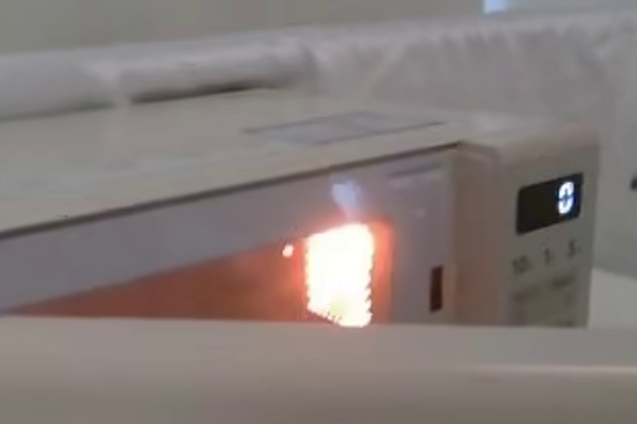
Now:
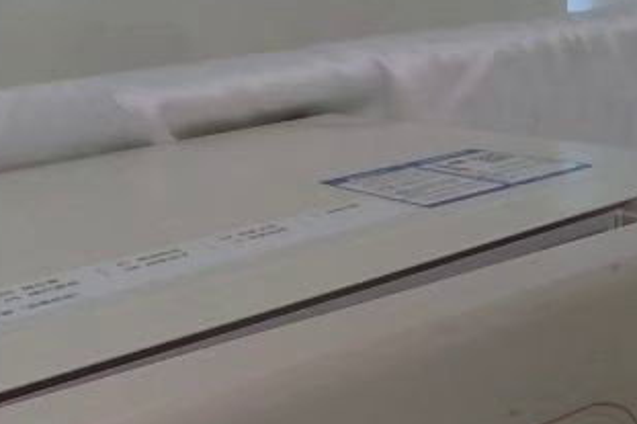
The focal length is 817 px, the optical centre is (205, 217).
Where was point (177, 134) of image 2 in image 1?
[134, 99]
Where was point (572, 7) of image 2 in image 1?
[486, 11]
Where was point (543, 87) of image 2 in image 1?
[449, 76]
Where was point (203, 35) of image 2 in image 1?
[159, 20]
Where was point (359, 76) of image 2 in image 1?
[289, 59]
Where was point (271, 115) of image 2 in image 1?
[213, 88]
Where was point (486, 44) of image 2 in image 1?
[400, 36]
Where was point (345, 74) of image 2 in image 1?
[277, 57]
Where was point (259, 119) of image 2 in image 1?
[203, 91]
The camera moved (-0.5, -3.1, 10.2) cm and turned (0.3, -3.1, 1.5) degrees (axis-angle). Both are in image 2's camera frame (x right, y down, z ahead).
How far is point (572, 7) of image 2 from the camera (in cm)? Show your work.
In image 1: (486, 11)
Lens distortion: small
Corrected for the turn = (486, 11) rotated by (-0.3, 3.1, -1.5) degrees = (530, 3)
Disparity in x = 530 - 572 = -42 px
Pixels from centre = 530 - 205 = 325 px
Depth = (focal length * move right - pixels from centre * move ahead) / disparity = (817 * (-0.5) - 325 * 10.2) / (-42) = (-408.5 - 3315) / (-42) = -3723.5 / (-42) = 88.7 cm
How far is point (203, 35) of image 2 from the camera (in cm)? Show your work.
In image 1: (159, 20)
Lens distortion: small
Corrected for the turn = (159, 20) rotated by (-0.3, 3.1, -1.5) degrees = (198, 26)
Disparity in y = 26 - 35 = -9 px, too small to triangulate
Depth ~ 62.8 cm
